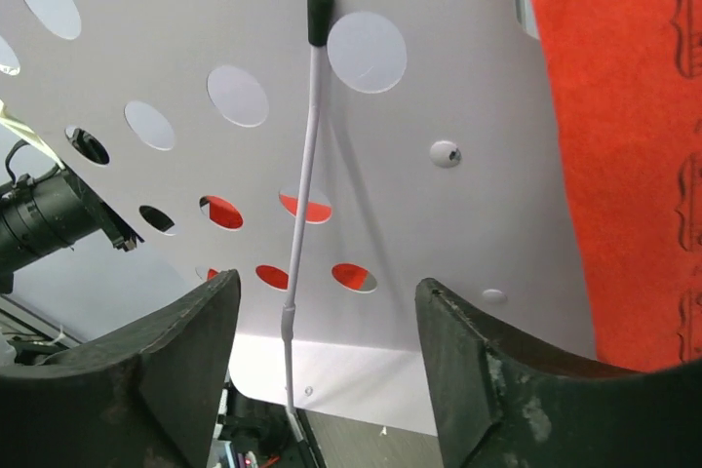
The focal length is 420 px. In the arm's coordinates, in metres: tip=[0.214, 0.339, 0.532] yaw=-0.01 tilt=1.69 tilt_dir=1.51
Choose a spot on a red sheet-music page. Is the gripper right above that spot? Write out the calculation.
Red sheet-music page: at (645, 58)
Spot straight below the gripper: (390, 386)
Gap right in the image ≈ 0.084 m
Gap up in the image ≈ -0.026 m (as if seen from straight overhead; perspective puts the point's pixel above the landing spot)
Image right, in the arm's axes = (cos(yaw), sin(yaw)) = (cos(-0.01), sin(-0.01)) = (1.000, -0.010)
Image up, in the arm's axes = (-sin(yaw), cos(yaw)) = (0.010, 1.000)
Move = gap right × image right + gap up × image up = 0.084 × (1.000, -0.010) + (-0.026) × (0.010, 1.000) = (0.084, -0.027) m
Goal = tip + move = (0.214, 0.339) + (0.084, -0.027) = (0.298, 0.312) m
Length of the move = √(0.084² + (-0.027)²) = 0.088 m
Lined up (within 0.02 m)? 0.088 ≥ 0.02, so no
